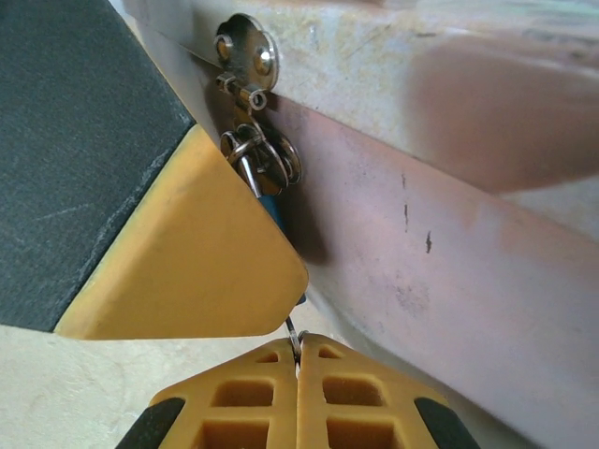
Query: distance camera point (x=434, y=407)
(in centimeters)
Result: 6 centimeters.
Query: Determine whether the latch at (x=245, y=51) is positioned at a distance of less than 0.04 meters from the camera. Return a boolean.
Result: False
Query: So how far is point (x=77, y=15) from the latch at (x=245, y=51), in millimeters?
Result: 26 millimeters.
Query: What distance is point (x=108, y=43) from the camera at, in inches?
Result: 2 inches.
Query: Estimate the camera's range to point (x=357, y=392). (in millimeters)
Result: 73 millimeters.
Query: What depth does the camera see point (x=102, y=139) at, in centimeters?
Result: 5 centimeters.
